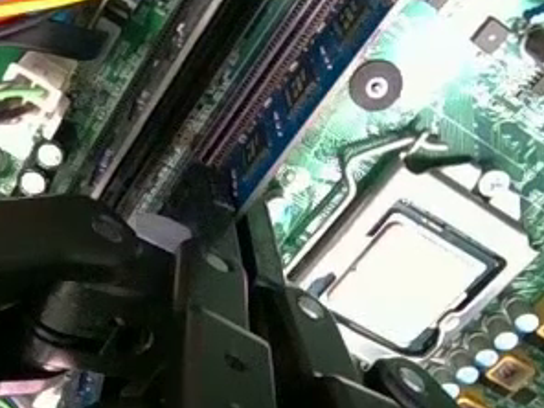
Along the viewing direction, how far away is the point at (263, 35)? Use millimetres. Answer: around 163 millimeters
What depth does the camera see the point at (41, 65) at? Use millimetres. Answer: around 149 millimeters
Tell me how far into the scene the point at (460, 300) sits, measured from the camera. Use millimetres. Answer: around 201 millimeters
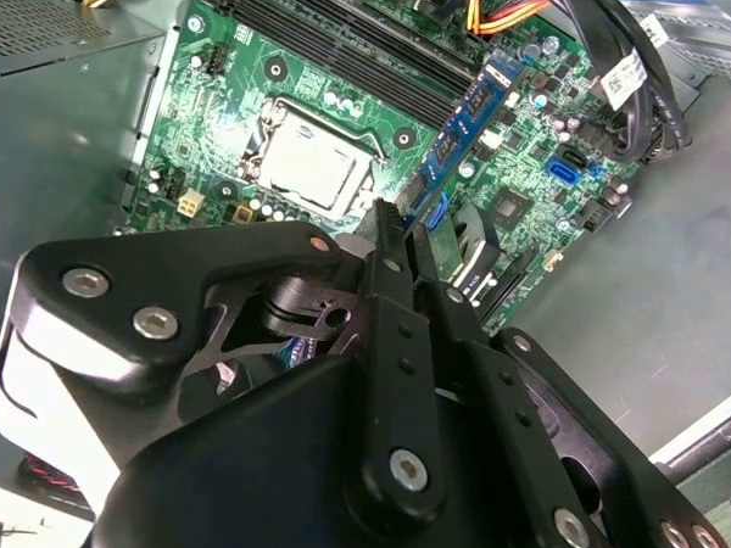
Along the viewing direction, how far away is the point at (522, 286)? Use millimetres. Answer: around 303 millimeters
What depth does the camera see the point at (375, 89) at? Use millimetres. Answer: around 245 millimeters
Tell me how far into the scene the point at (238, 259) sits, measured from the camera. Use millimetres. Answer: around 95 millimeters
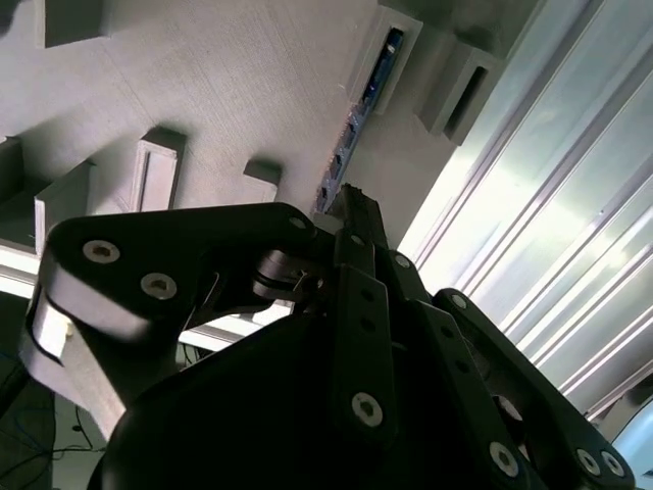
Along the viewing direction, how far away is the point at (44, 115)? Use millimetres. Answer: around 183 millimeters
What depth does the camera see the point at (46, 323) at? Use millimetres. Answer: around 79 millimeters
Tell me how far into the scene the point at (531, 283) sits, measured from the camera. Use millimetres. Answer: around 242 millimeters
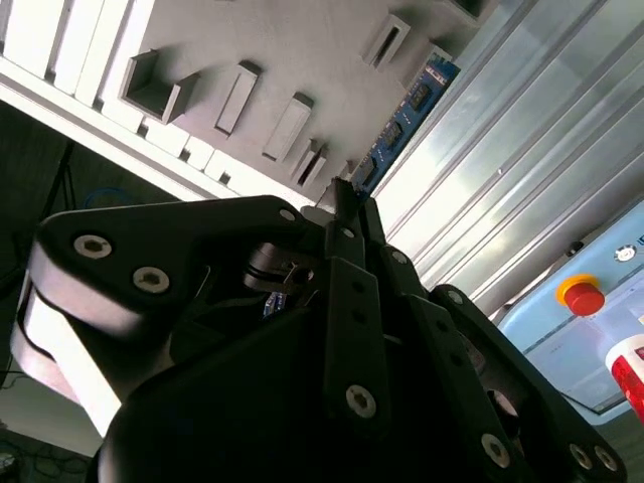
Along the viewing direction, how far away is the point at (628, 70)? Use millimetres. Answer: around 298 millimeters
What depth does the camera see the point at (76, 318) at? Use millimetres. Answer: around 73 millimeters
Tell me how far into the scene the point at (203, 207) sits, measured from the camera. Use millimetres. Answer: around 101 millimeters
